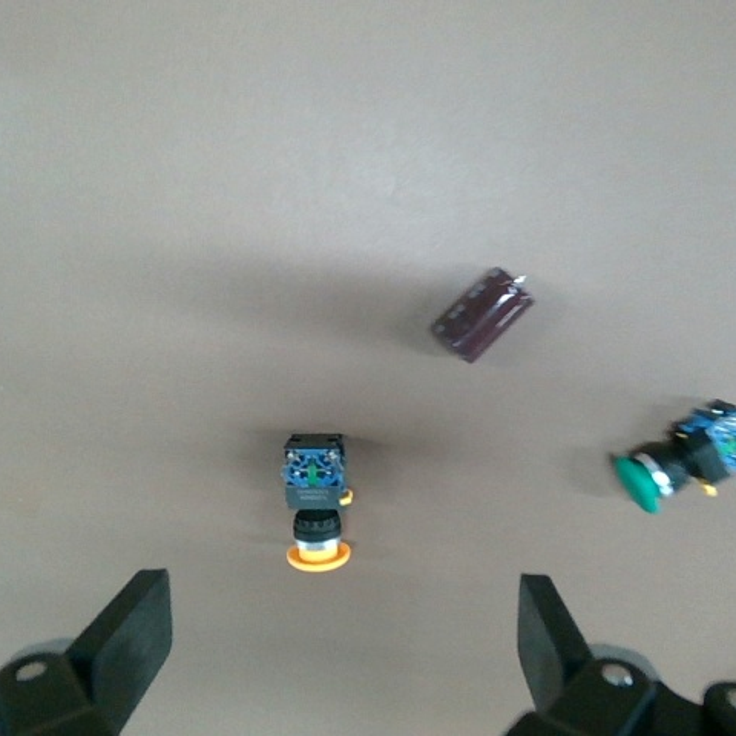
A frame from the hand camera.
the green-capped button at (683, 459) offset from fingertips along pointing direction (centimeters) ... 18.5
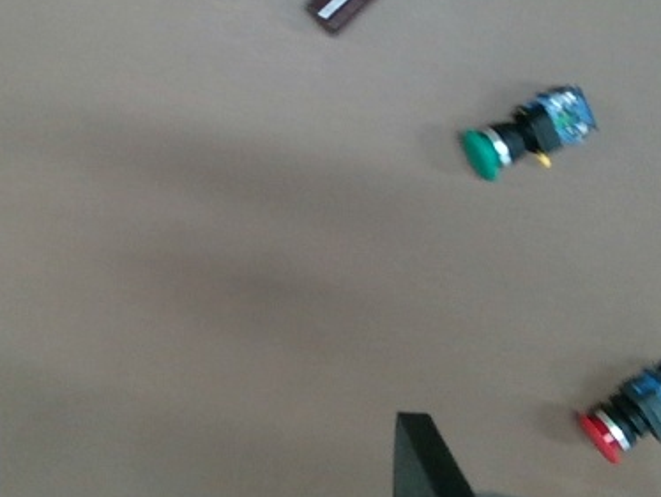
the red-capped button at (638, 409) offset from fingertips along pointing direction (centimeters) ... 30.0
